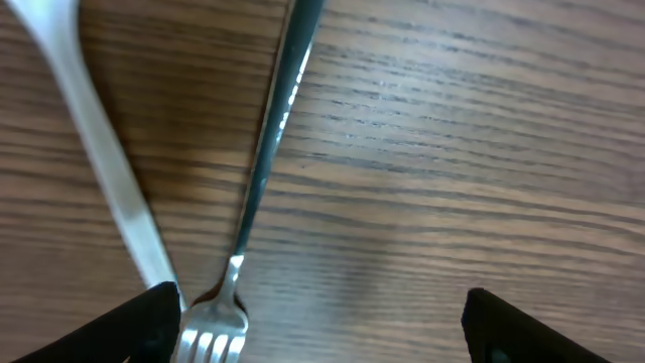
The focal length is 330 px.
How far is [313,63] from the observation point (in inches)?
4.36

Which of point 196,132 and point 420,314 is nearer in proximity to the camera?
point 196,132

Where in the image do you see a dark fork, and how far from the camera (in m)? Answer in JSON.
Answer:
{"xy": [274, 120], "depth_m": 0.115}

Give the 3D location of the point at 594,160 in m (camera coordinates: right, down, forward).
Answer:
(0.110, -0.009, 0.131)

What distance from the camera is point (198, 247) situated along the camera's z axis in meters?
0.125

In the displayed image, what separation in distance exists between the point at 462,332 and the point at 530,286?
0.120ft

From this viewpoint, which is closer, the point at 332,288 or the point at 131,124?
the point at 131,124

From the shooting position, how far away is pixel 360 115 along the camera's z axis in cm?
11.7

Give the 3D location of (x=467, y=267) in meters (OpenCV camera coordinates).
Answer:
(0.061, 0.036, 0.139)

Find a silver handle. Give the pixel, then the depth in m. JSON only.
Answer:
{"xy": [106, 172], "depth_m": 0.114}

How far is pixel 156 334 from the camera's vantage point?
8.3 centimetres

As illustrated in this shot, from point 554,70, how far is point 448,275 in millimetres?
89

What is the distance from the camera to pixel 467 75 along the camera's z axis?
117 millimetres

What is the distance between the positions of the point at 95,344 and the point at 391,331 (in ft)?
0.380

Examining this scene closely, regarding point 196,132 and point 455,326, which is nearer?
point 196,132

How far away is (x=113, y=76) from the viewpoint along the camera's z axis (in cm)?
10.6

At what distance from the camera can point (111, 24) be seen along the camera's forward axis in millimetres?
102

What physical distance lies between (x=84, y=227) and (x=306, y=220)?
0.268 feet

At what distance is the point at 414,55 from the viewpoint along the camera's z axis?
0.372 ft
